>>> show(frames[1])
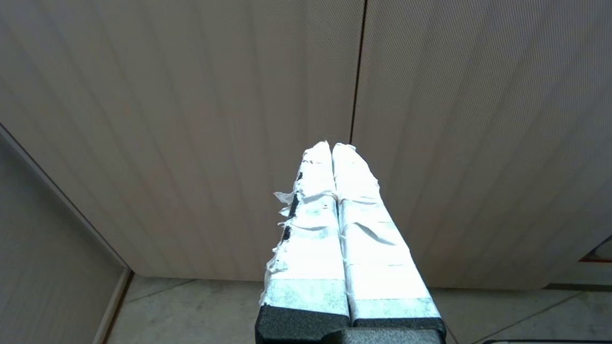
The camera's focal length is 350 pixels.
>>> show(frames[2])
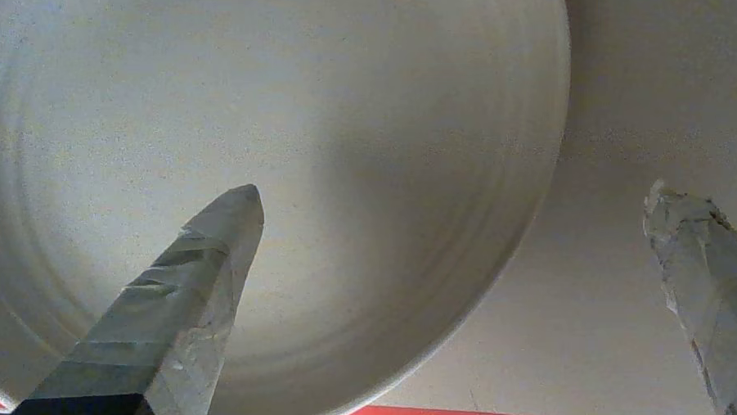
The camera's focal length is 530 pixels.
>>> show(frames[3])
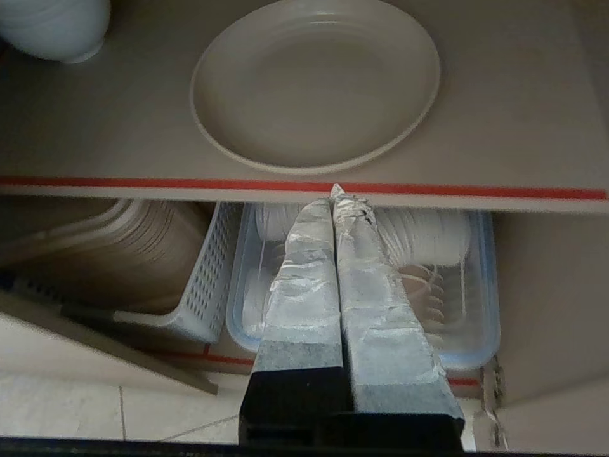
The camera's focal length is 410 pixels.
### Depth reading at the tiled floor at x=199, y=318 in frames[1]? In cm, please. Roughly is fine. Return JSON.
{"answer_cm": 73}

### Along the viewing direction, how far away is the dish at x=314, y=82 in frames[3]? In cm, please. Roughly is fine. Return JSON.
{"answer_cm": 36}

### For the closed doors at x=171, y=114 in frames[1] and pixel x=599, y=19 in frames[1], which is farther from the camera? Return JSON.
{"answer": "closed doors at x=171, y=114 in frames[1]"}

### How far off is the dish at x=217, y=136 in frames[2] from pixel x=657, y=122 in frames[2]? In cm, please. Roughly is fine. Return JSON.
{"answer_cm": 14}

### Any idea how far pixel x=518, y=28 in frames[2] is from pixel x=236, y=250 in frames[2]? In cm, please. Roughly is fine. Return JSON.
{"answer_cm": 10}

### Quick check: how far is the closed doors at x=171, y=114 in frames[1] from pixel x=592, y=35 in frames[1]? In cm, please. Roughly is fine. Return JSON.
{"answer_cm": 40}

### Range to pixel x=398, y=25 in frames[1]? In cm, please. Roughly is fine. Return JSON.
{"answer_cm": 30}

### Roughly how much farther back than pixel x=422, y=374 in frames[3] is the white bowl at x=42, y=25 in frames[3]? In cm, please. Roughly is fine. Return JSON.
{"answer_cm": 29}

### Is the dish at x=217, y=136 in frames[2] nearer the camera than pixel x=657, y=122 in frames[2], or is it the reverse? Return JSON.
{"answer": "pixel x=657, y=122 in frames[2]"}

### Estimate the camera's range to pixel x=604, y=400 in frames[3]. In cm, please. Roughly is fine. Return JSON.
{"answer_cm": 28}

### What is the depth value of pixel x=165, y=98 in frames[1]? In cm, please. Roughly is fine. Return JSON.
{"answer_cm": 37}

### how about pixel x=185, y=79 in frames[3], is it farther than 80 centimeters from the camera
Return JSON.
{"answer": false}

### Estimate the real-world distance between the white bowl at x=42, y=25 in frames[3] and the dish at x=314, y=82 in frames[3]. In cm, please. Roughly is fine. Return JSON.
{"answer_cm": 25}

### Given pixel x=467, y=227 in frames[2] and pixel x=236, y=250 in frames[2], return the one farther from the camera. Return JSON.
{"answer": "pixel x=467, y=227 in frames[2]"}

